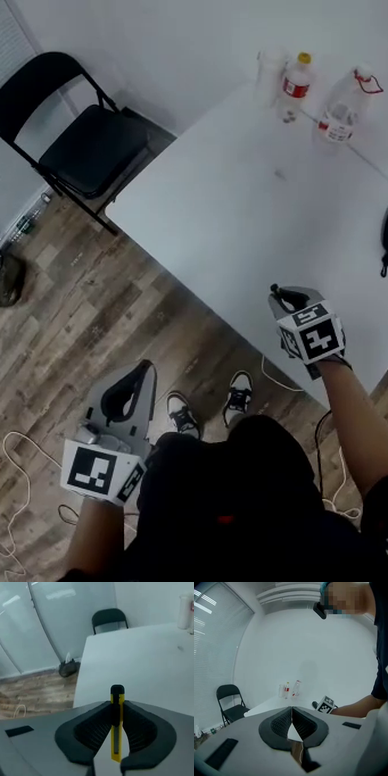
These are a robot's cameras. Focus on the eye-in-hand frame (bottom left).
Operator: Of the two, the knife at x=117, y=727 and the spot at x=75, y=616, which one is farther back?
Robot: spot at x=75, y=616
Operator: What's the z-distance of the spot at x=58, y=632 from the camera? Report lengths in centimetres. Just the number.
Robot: 124.8
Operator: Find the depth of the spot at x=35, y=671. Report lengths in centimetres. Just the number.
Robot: 183.1
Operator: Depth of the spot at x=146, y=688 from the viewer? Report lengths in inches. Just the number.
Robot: 8.0
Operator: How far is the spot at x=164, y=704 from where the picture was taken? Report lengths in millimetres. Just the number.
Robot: 166
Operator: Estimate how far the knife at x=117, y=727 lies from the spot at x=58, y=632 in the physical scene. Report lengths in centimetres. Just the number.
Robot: 148.6
